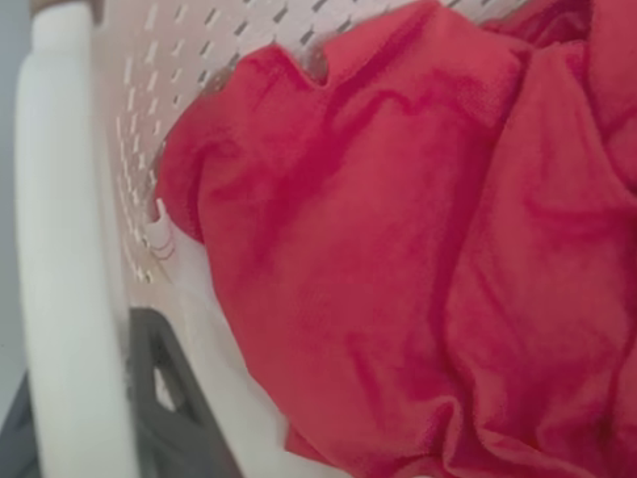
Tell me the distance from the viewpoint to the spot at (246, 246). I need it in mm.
About 207 millimetres.
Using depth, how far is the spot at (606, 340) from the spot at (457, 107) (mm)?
Around 78 millimetres, point to point.
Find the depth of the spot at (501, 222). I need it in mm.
Looks like 208 millimetres.
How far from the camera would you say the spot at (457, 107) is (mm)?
The camera is 219 millimetres from the spot at (457, 107).
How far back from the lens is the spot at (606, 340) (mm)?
Depth: 197 millimetres.
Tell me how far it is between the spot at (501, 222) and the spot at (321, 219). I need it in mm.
About 50 millimetres.
